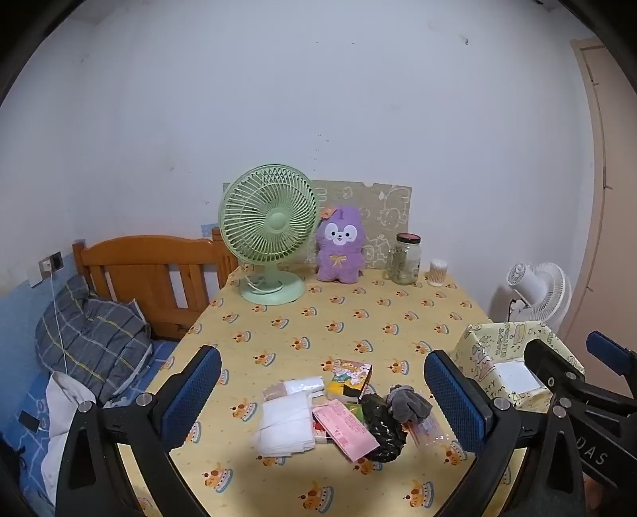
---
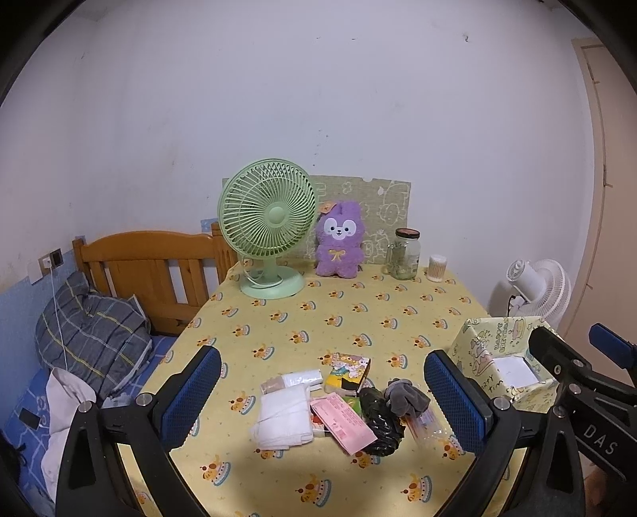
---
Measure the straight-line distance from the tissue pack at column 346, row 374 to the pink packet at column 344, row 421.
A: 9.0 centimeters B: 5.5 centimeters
A: 9.0 centimeters
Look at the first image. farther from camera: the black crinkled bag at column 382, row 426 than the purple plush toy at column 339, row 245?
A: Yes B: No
B: No
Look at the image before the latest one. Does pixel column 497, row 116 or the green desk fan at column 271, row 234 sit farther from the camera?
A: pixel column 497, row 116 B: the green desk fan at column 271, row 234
A: pixel column 497, row 116
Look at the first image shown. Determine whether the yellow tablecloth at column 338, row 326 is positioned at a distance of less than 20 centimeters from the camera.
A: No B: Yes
A: No
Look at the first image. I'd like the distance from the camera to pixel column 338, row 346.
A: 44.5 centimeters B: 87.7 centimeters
A: 44.5 centimeters
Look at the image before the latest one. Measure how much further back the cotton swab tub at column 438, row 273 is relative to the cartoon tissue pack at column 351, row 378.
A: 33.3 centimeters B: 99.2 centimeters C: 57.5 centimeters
A: 33.3 centimeters
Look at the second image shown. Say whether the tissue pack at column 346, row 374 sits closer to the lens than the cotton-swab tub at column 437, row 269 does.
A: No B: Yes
B: Yes
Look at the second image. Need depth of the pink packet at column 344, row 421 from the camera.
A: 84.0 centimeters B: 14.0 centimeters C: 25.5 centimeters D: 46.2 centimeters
C: 25.5 centimeters
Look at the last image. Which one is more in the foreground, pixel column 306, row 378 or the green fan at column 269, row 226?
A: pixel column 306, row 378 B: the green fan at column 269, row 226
A: pixel column 306, row 378
